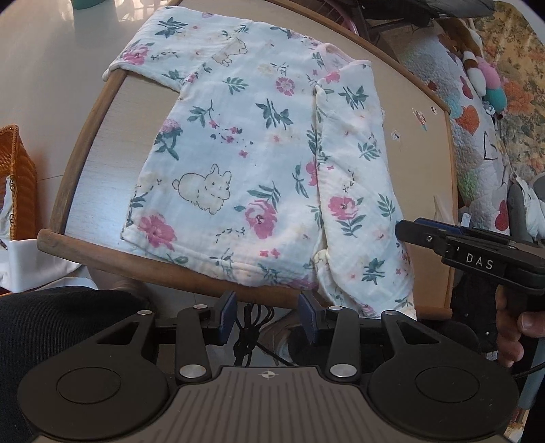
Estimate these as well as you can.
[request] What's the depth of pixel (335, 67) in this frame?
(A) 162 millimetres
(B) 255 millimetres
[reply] B
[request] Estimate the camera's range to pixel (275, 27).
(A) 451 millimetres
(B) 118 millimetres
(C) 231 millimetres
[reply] C
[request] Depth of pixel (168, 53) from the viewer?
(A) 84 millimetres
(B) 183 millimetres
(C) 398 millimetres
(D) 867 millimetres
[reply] B
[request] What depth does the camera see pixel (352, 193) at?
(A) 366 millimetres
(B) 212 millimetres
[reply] B
